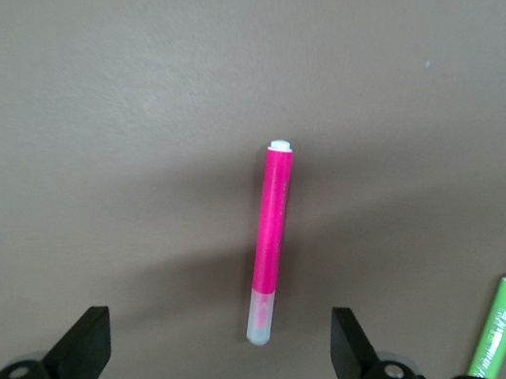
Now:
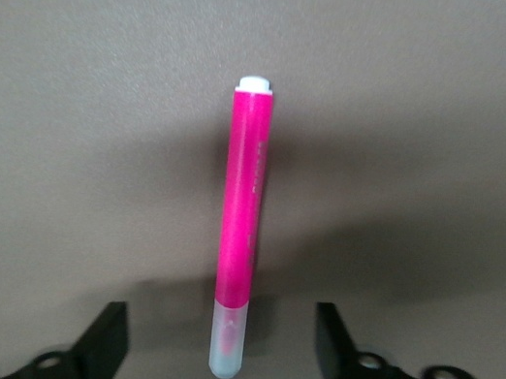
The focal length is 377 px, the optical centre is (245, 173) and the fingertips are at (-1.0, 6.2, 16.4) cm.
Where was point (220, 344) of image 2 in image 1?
[255, 320]
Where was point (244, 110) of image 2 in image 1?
[274, 162]
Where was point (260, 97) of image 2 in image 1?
[285, 154]
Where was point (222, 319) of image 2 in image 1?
[257, 302]
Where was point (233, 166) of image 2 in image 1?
[265, 201]
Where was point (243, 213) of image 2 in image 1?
[273, 232]
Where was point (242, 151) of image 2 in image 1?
[273, 189]
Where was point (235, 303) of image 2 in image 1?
[267, 291]
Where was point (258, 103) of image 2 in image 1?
[283, 158]
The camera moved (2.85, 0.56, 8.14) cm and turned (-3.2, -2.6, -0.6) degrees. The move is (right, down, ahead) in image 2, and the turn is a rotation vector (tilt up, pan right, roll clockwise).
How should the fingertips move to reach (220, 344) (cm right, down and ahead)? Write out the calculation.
In image 1: (255, 320)
Lens distortion: small
With the camera's turn undone = (255, 320) rotated by (3.2, 2.6, 0.6) degrees = (270, 297)
Disparity in x = 270 - 220 = 50 px
Pixels from centre = 270 - 245 = 25 px
Depth = (focal length * move right - pixels from centre * move ahead) / disparity = (377 * 2.85 - 25 * 8.14) / 50 = (1074.45 - 203.5) / 50 = 870.95 / 50 = 17.4 cm
Right of the camera = (x - centre x) * depth / focal length = (220 - 245) * 17.4 / 377 = -1.2 cm
Down from the camera = (y - centre y) * depth / focal length = (344 - 173) * 17.4 / 377 = 7.9 cm
Offset = (right, down, depth) - fingertips = (-1.2, 7.9, 17.4) - (-1.0, 6.2, 16.4) = (-0.2, 1.7, 1.0) cm
Between the fingers? maybe
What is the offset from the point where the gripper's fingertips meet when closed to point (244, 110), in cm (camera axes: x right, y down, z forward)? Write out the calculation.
In image 1: (274, 162)
Lens distortion: small
With the camera's turn undone = (274, 162) rotated by (3.2, 2.6, 0.6) degrees = (292, 141)
Disparity in x = 292 - 244 = 48 px
Pixels from centre = 292 - 245 = 47 px
Depth = (focal length * move right - pixels from centre * move ahead) / disparity = (377 * 2.85 - 47 * 8.14) / 48 = (1074.45 - 382.58) / 48 = 691.87 / 48 = 14.4 cm
Right of the camera = (x - centre x) * depth / focal length = (244 - 245) * 14.4 / 377 = 0.0 cm
Down from the camera = (y - centre y) * depth / focal length = (110 - 173) * 14.4 / 377 = -2.4 cm
Offset = (right, down, depth) - fingertips = (0.0, -2.4, 14.4) - (-1.0, 6.2, 16.4) = (1.0, -8.6, -2.0) cm
Between the fingers? no
